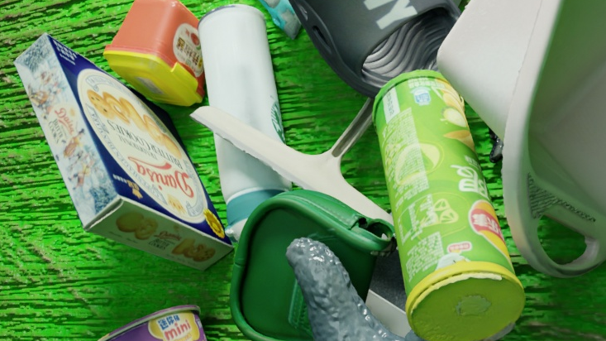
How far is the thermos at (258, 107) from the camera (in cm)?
70.1
